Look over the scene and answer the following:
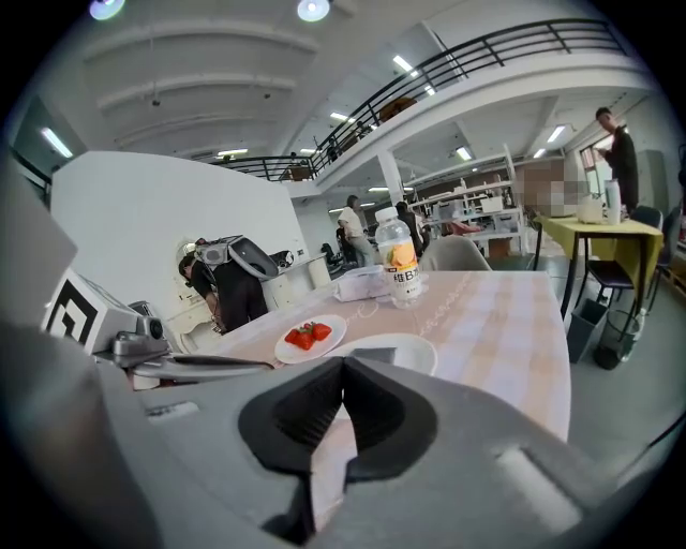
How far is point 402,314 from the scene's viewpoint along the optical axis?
297mm

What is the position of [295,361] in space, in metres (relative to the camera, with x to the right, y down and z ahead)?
(-0.081, 0.142, 0.240)

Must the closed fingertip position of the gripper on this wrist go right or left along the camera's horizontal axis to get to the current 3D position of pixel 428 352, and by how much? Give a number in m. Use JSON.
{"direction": "right", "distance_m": 0.110}

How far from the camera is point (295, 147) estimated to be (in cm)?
444.2

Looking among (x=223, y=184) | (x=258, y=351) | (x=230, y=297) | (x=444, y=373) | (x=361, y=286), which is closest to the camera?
(x=444, y=373)

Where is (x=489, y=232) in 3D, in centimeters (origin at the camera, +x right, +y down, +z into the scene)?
(252.8, -75.2, 222.4)

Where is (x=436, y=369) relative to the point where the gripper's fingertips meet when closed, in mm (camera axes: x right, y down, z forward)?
(115, 58, 52)

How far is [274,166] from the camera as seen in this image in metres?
3.641

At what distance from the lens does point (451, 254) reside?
747mm

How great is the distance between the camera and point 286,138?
4.195 meters

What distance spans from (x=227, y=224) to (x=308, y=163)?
3.492 meters

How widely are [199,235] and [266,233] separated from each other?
2.807 ft

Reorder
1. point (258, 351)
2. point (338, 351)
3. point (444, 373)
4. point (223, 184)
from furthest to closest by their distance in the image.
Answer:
point (223, 184) → point (258, 351) → point (338, 351) → point (444, 373)

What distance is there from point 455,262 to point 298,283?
2003mm

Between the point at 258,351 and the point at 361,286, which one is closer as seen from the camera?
the point at 258,351

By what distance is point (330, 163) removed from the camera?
3699mm

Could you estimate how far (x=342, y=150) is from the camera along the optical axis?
339.7 centimetres

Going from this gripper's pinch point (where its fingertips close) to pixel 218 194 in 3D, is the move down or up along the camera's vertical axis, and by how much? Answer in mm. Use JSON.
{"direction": "up", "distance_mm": 1120}

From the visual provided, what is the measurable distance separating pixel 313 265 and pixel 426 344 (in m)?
2.210

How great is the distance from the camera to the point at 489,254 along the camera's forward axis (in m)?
2.484

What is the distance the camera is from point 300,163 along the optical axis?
3972 millimetres

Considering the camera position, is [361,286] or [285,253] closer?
[361,286]

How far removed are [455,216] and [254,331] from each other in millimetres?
3054

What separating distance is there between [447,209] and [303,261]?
248.1cm

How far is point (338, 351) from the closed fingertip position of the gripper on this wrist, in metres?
0.139

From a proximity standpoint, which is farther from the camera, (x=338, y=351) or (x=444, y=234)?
(x=444, y=234)

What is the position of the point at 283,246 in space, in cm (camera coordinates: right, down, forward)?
(-86.3, -40.8, 217.7)
